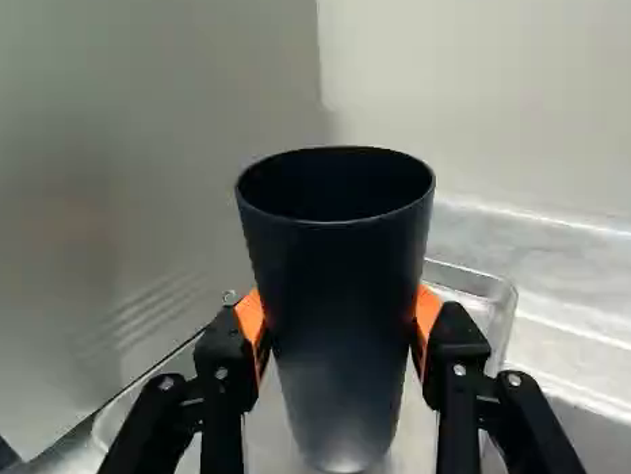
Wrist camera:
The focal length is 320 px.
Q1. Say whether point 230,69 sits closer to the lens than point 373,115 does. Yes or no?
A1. yes

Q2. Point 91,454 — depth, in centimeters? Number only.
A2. 24.3

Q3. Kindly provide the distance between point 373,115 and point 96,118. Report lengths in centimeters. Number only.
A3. 30.3

